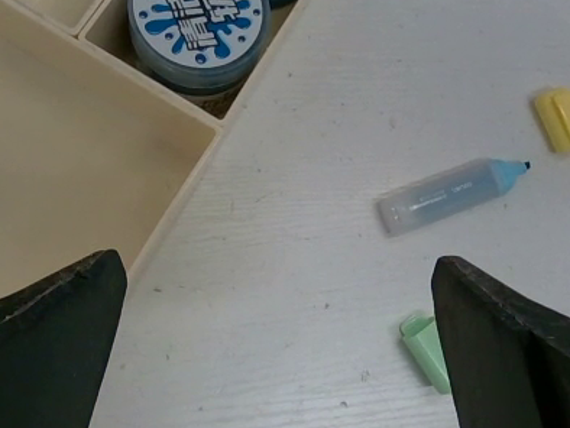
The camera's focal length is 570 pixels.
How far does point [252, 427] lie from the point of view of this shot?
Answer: 30.9 cm
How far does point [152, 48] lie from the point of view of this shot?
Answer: 24.9 cm
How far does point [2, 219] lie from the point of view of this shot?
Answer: 29.3 cm
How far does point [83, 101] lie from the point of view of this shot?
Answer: 30.8 cm
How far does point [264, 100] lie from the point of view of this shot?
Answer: 33.3 cm
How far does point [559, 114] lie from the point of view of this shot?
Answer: 35.5 cm
